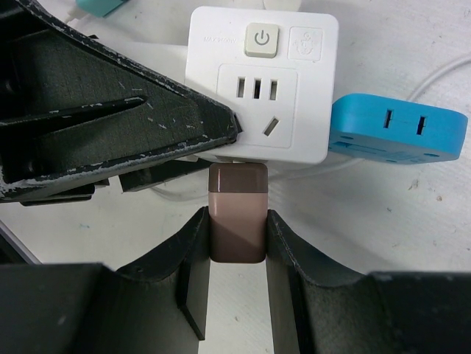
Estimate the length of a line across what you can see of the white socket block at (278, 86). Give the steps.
Real size: about 5.8 cm
Edge pixels: (185, 81), (332, 90)
Size in pixels = sqrt((332 - 185)^2 + (90 - 81)^2) = 147 px
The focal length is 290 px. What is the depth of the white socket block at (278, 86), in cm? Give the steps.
Depth = focal length * real size / size in pixels = 290 * 5.8 / 147 = 11.4 cm
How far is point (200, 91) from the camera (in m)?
0.113
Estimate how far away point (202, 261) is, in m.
0.083
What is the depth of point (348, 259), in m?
0.189
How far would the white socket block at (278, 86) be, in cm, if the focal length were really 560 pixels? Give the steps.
Depth = focal length * real size / size in pixels = 560 * 5.8 / 147 = 22.1 cm
